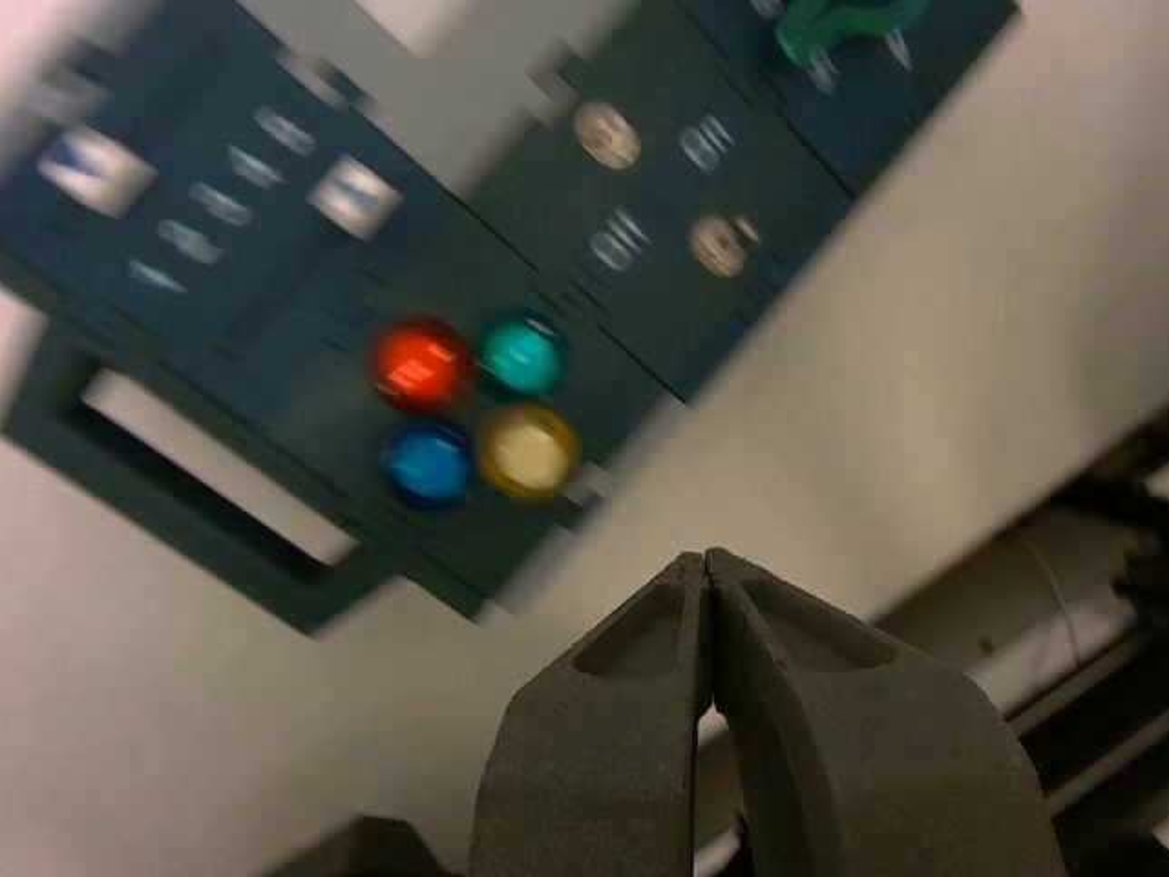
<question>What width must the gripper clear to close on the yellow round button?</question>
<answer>34 mm</answer>
